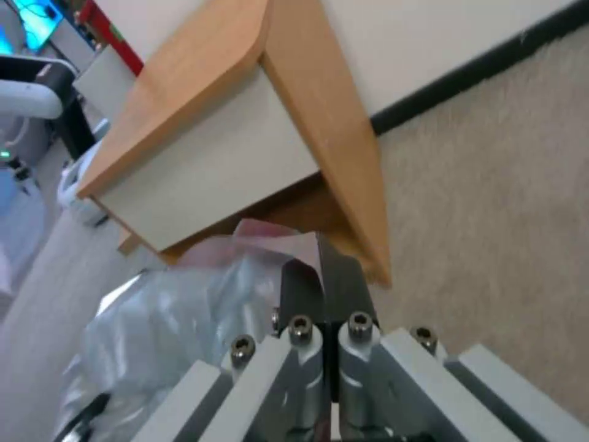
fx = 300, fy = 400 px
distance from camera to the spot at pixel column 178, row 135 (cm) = 42.9
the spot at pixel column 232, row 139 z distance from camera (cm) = 43.2
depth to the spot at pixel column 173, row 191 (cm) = 50.8
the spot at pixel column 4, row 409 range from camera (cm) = 132.4
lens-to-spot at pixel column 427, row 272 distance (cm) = 58.8
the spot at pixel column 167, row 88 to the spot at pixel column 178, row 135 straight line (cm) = 8.8
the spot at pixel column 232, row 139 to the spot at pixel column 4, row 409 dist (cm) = 167.8
